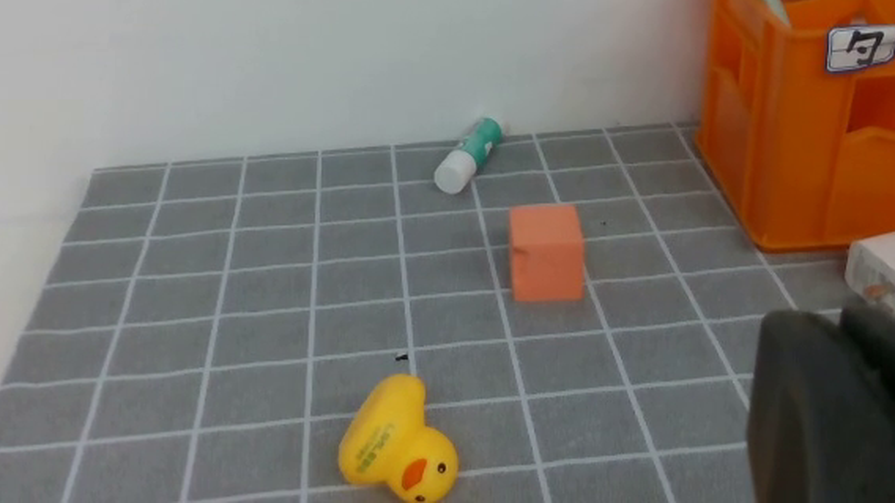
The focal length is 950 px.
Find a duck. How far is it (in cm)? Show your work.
Position in the image: (389, 447)
Endpoints: (353, 420), (456, 453)
Size in pixels = √((456 - 353)² + (453 - 420)²) = 108 px
Actual size ≈ 4.4 cm
Depth = focal length × actual size / size in pixels = 950 × 4.4 / 108 = 38.7 cm
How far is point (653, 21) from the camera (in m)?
0.636
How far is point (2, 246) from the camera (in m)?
0.618
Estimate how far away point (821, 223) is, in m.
0.522
